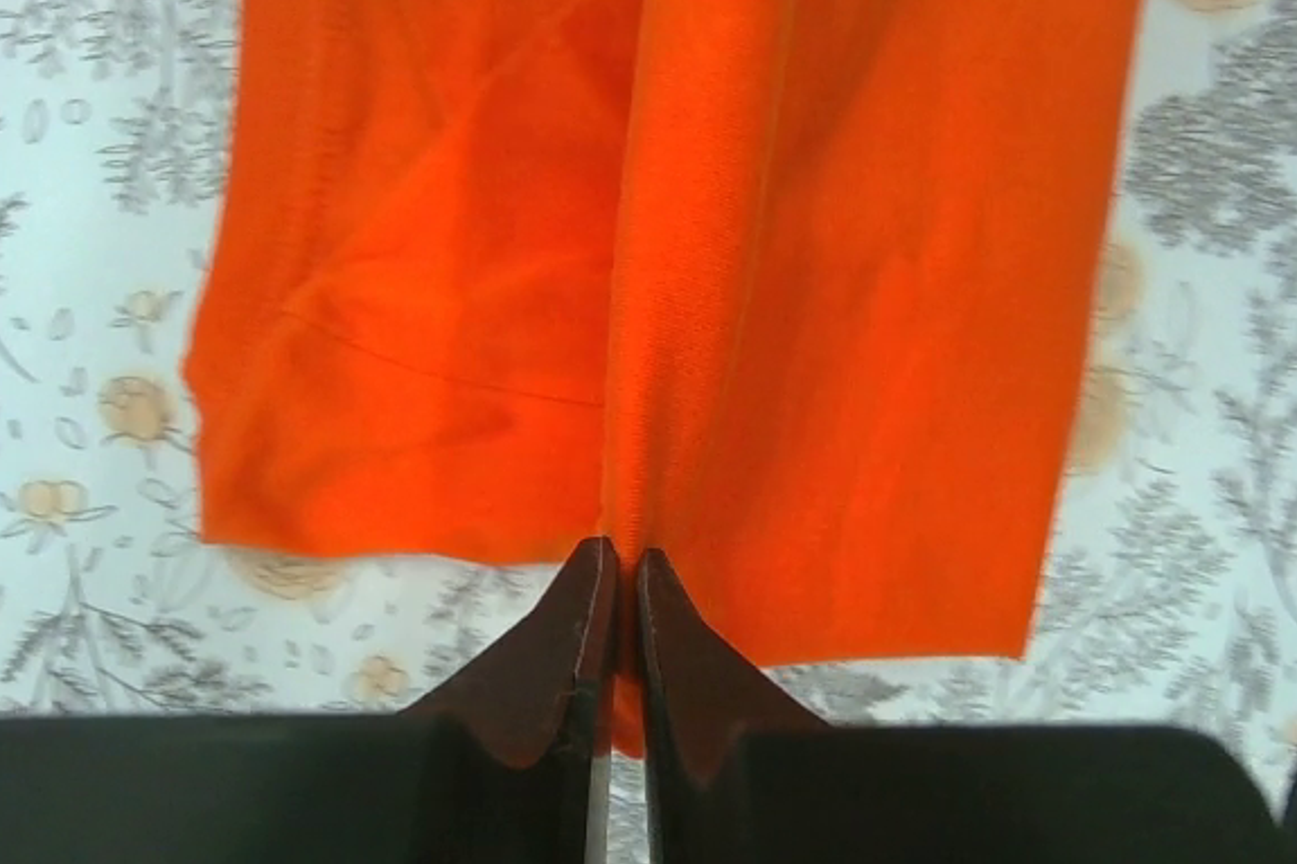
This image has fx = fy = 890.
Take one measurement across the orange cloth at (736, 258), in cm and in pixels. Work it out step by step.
Physical size ≈ 25.1 cm
Endpoints: (228, 197), (1088, 301)
Size in the image = sqrt((1088 - 228)^2 + (301 - 197)^2) = 866 px
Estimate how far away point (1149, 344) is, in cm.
27.4
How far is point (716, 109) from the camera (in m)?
0.15
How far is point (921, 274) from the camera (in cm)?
25.4
